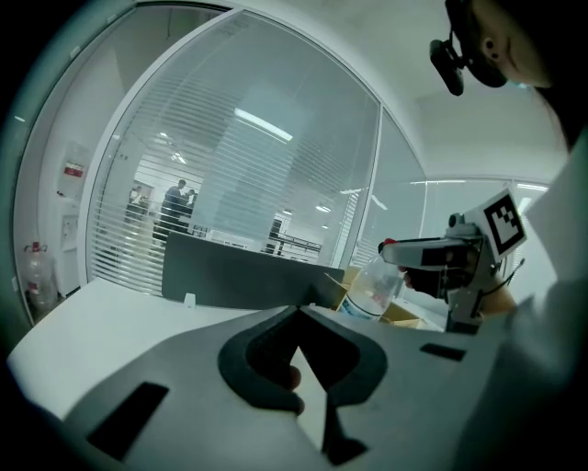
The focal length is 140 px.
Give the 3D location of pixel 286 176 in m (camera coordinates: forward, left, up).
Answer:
(0.578, 0.047, 0.263)

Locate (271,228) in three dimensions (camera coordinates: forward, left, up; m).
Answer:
(0.589, 0.110, 0.032)

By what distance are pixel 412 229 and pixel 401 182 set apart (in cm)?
56.3

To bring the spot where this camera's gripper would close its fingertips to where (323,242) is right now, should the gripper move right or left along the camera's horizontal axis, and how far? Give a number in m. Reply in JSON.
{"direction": "right", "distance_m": 0.136}

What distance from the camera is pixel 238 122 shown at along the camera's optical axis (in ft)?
1.430

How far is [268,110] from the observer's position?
1.554 ft

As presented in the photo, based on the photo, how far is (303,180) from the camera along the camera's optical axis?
0.617 meters

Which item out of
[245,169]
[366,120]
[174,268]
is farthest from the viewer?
[366,120]

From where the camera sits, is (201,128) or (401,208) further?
(401,208)

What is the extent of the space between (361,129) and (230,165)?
853mm

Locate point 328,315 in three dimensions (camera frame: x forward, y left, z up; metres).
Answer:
(0.091, -0.023, -0.058)

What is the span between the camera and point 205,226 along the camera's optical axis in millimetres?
459

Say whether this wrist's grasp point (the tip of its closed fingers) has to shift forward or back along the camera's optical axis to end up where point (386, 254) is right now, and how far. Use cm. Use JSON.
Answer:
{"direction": "forward", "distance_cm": 4.4}

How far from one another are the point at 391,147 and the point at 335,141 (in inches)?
27.02

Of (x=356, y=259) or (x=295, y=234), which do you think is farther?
(x=356, y=259)

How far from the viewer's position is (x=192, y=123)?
13.99 inches

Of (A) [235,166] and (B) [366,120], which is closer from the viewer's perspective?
(A) [235,166]

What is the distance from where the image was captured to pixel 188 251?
379 mm

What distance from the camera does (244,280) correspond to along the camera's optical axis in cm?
48.6

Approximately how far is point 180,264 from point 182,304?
0.502 feet

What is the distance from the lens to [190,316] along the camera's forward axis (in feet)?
1.138

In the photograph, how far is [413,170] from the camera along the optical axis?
1179 millimetres

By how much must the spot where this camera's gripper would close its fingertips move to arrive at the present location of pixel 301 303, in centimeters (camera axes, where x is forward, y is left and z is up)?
(52.3, -1.6, -27.3)

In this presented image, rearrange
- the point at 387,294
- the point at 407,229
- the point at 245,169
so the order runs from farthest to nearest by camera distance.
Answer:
the point at 407,229, the point at 245,169, the point at 387,294

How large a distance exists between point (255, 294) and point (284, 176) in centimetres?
51.2

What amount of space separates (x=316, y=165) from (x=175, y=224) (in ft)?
2.137

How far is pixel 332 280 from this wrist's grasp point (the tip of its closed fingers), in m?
0.438
